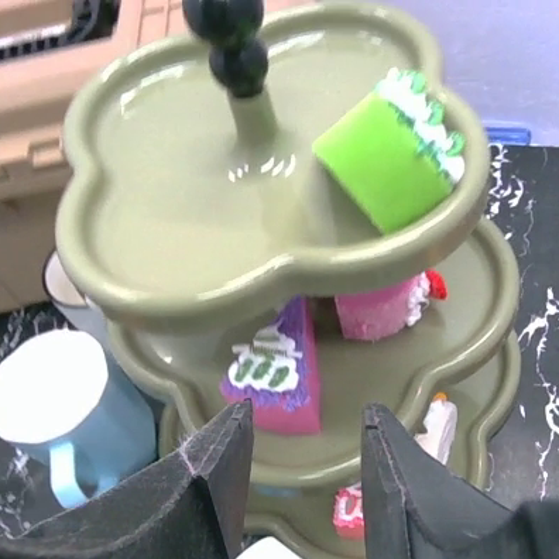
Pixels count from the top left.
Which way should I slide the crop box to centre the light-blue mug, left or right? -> left
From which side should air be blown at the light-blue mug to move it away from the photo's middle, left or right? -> right
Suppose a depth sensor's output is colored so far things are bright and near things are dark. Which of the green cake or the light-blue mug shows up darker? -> the green cake
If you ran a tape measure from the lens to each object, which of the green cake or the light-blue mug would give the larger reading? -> the light-blue mug
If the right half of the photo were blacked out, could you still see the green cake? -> no
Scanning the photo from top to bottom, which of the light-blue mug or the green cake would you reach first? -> the green cake
